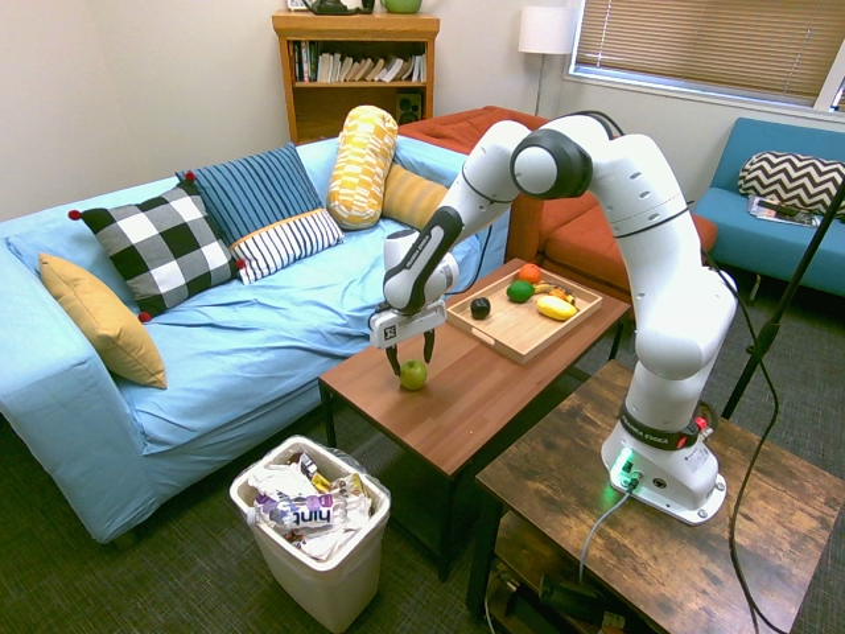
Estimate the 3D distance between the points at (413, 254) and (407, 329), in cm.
27.7
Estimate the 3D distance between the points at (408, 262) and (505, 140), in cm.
28.5
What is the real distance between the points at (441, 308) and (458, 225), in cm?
36.1
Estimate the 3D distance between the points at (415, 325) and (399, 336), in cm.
4.7
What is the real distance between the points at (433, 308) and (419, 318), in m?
0.046
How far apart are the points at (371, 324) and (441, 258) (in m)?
0.284
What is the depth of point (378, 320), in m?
1.173
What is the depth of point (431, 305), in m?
1.226
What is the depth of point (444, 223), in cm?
93.2
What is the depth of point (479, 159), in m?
0.886
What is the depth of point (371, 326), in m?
1.178
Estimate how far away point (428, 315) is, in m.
1.247
